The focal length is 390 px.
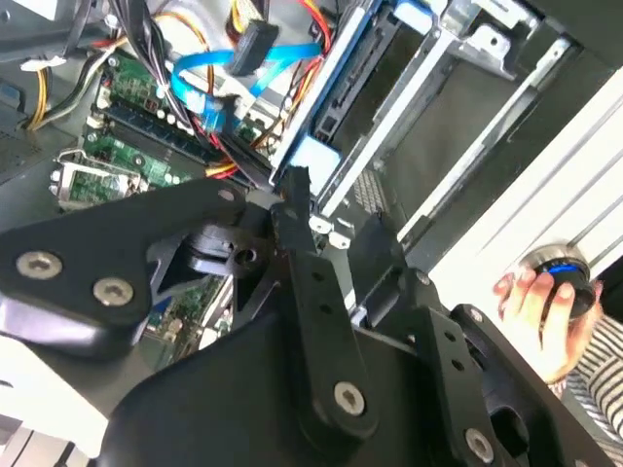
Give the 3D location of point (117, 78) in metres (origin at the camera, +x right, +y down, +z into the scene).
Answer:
(-0.158, -0.126, 0.315)

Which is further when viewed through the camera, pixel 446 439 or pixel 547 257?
pixel 547 257

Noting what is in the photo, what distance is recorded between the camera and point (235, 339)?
72 millimetres

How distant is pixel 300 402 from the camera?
6.3 centimetres

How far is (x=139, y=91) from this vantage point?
1.052 feet

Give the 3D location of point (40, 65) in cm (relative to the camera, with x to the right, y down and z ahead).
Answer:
(-16.6, -10.2, 23.5)

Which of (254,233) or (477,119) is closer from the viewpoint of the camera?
(254,233)

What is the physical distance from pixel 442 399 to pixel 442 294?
40.0 cm

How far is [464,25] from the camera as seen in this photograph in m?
0.17

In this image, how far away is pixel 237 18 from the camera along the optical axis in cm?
17.6

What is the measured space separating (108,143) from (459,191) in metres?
0.30

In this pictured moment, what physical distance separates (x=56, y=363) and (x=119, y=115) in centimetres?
29.7

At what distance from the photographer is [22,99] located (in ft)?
1.09

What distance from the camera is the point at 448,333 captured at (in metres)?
0.09

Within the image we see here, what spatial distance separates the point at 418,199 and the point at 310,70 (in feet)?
0.37

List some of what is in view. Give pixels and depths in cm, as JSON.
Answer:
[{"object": "black plug", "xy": [256, 44], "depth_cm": 15.2}]

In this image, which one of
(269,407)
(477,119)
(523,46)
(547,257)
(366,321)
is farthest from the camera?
(547,257)

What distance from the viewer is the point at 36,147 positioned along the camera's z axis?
1.034ft
